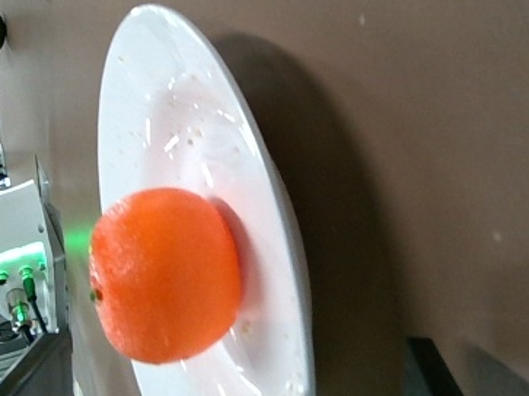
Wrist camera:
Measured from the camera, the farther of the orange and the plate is the plate.
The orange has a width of 62 millimeters.
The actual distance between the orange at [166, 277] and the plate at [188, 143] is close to 76 millimeters.
